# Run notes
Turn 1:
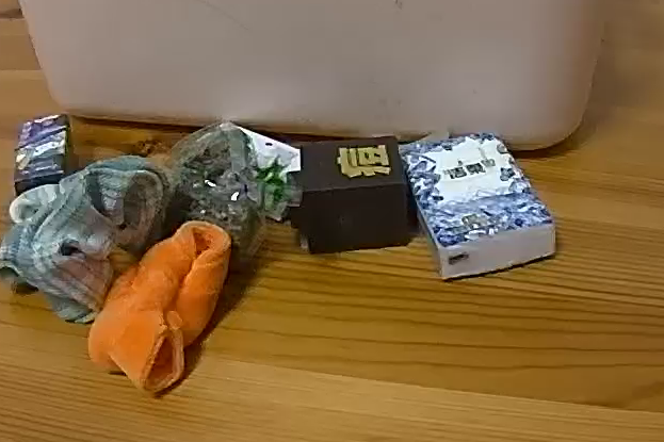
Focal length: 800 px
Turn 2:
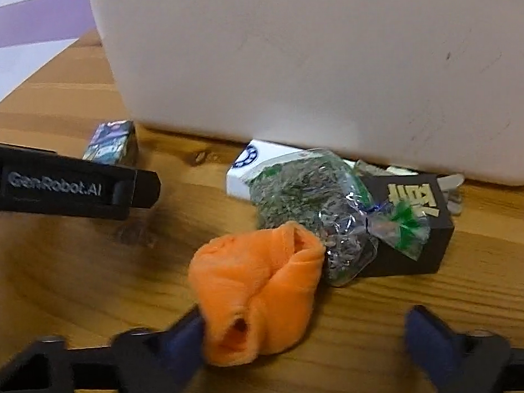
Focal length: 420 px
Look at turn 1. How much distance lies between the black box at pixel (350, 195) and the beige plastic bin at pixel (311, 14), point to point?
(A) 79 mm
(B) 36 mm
(A)
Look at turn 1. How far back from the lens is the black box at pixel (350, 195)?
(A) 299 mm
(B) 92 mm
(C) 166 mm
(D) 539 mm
(A)
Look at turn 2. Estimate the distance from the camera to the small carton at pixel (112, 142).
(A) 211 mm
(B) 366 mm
(A)
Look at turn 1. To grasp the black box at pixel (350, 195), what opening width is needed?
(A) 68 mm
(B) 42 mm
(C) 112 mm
(B)
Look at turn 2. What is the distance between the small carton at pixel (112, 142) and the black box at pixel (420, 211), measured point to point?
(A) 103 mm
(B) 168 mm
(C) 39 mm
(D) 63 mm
(B)
